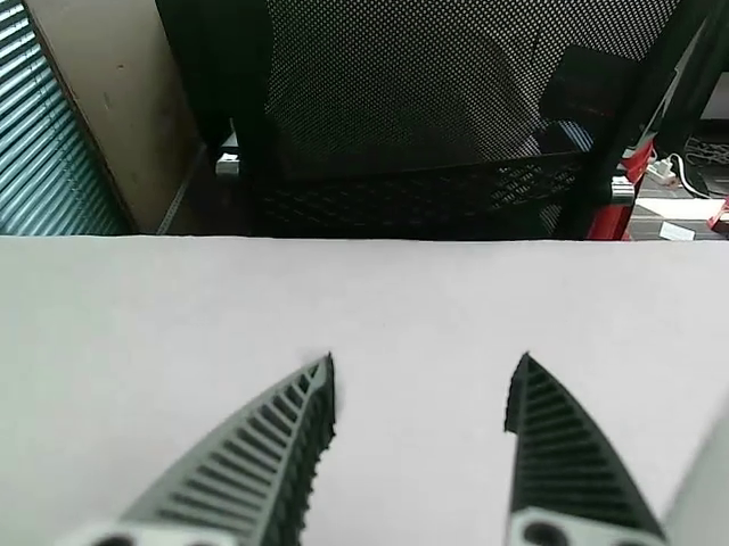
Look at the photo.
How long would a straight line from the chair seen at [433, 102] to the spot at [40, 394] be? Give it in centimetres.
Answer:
About 43.3 centimetres
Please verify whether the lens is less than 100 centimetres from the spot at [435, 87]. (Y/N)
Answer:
Y
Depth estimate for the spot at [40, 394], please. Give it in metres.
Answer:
About 0.291 metres
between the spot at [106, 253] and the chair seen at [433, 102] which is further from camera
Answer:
The chair seen at [433, 102]
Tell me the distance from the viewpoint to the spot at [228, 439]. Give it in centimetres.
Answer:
About 9.6 centimetres
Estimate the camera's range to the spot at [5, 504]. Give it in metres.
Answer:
About 0.243 metres
